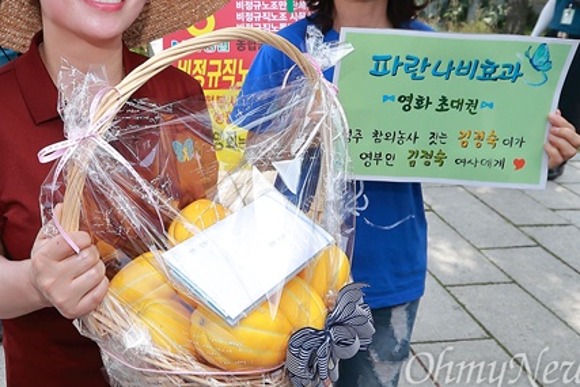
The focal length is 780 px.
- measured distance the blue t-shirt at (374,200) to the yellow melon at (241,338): 0.53 metres
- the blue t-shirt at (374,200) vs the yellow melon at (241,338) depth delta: 0.46 metres
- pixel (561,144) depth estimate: 1.31 metres
